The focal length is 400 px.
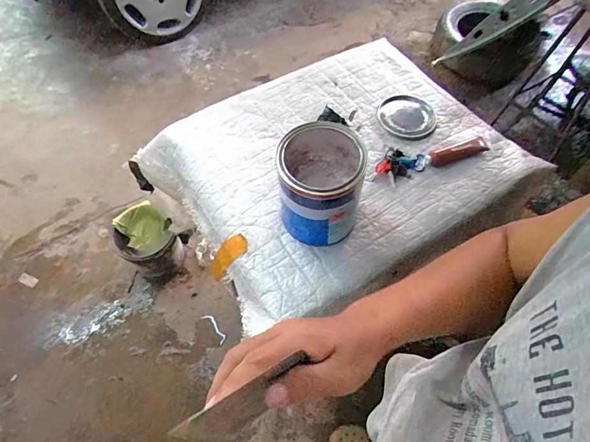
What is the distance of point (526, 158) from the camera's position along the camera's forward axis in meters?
1.003

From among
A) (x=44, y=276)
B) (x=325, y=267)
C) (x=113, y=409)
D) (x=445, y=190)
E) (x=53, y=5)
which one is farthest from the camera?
(x=53, y=5)

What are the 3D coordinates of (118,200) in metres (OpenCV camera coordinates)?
(-0.811, -0.095, 1.825)

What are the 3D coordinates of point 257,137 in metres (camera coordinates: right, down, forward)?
(-0.096, -0.211, 1.005)

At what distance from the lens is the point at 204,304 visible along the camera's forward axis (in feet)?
5.147

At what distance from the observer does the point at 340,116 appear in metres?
1.015

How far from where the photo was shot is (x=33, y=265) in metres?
1.632

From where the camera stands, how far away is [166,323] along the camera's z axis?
1.509 m

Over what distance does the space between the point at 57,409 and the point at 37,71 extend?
191.9 centimetres

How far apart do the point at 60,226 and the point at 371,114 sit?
1.425 meters

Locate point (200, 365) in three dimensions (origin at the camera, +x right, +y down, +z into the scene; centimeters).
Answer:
(-33.3, 51.0, 139.6)

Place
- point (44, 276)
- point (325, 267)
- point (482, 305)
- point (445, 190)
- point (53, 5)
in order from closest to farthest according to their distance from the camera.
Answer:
1. point (482, 305)
2. point (325, 267)
3. point (445, 190)
4. point (44, 276)
5. point (53, 5)

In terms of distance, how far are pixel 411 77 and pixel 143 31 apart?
1905 mm

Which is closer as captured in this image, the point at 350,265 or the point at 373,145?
the point at 350,265

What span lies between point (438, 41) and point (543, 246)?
2104mm

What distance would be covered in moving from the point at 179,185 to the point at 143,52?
1.783 meters

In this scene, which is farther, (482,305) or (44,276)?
(44,276)

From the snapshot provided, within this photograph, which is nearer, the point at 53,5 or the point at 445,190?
the point at 445,190

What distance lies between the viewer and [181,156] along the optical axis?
99.3cm

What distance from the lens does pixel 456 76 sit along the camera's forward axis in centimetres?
215.3

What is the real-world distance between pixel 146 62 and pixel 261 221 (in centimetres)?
191.0

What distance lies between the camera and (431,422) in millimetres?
381

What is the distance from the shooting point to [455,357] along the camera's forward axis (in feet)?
1.503
